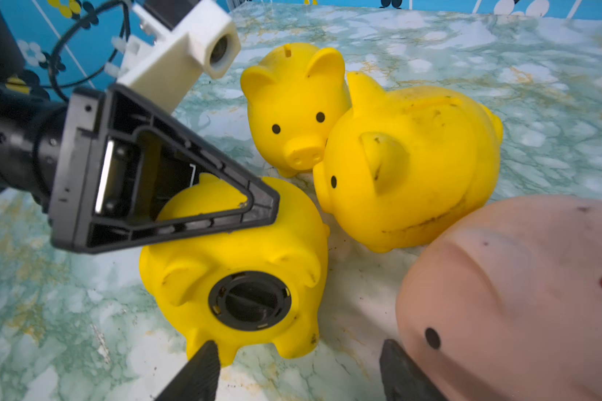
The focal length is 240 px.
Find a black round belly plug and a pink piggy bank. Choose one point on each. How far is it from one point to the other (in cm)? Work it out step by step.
Black round belly plug: at (249, 305), depth ≈ 13.1 cm
Pink piggy bank: at (514, 303), depth ≈ 8.1 cm
Offset in the image plane ≈ 9.8 cm
Depth offset = 13.1 − 8.1 = 5.0 cm
Distance = √(offset in the image plane² + depth offset²) = √(9.8² + 5.0²) = 11.0 cm
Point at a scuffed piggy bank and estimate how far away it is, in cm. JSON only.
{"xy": [415, 163], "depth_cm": 13.5}
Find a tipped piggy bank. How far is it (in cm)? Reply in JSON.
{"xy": [233, 261], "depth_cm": 11.7}
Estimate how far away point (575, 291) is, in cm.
7.9
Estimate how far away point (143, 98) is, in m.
0.10
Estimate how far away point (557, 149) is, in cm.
22.4
